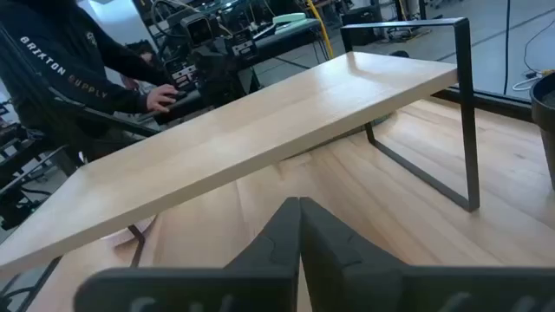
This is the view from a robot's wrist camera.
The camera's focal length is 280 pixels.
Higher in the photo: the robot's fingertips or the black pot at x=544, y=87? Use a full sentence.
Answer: The black pot at x=544, y=87 is higher in the photo.
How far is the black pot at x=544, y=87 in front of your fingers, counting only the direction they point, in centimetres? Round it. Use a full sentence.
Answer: Measured along the approach axis, the fingertips are short of the black pot at x=544, y=87 by 16 centimetres.
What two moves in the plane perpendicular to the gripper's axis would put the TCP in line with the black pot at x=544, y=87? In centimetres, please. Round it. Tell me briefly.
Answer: It's 23 centimetres to the right and 3 centimetres up.
